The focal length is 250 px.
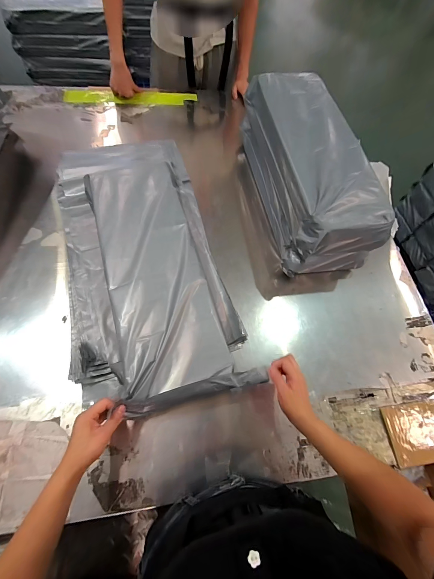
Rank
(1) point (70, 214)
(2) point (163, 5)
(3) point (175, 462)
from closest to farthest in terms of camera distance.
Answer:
(3) point (175, 462)
(1) point (70, 214)
(2) point (163, 5)

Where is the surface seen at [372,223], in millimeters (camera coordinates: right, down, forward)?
(350, -148, 570)

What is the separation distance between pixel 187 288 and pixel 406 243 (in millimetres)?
1797

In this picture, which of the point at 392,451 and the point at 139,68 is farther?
the point at 139,68

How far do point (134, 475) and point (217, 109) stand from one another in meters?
1.419

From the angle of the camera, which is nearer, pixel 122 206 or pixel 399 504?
pixel 399 504

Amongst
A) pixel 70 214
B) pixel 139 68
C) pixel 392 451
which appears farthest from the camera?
pixel 139 68

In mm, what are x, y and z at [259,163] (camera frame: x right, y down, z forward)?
(141, -413, 833)

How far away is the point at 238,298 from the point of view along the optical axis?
0.704 m

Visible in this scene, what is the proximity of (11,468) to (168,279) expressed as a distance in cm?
47.1

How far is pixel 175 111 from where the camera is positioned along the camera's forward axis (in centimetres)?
120.8

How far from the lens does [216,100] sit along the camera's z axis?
3.842ft

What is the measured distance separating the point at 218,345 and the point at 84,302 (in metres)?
0.363

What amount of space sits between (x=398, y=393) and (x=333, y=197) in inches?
20.23

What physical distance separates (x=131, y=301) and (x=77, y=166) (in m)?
0.572

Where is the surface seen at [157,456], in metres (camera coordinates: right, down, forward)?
(-0.123, 0.344, 0.522)

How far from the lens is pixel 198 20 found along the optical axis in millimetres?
978

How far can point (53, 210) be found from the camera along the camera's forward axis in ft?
2.470

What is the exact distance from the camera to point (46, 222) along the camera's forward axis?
2.449 feet

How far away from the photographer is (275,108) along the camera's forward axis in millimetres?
718

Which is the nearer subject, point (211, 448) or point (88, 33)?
point (211, 448)

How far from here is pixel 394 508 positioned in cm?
35.1

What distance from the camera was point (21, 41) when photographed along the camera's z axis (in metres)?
1.644
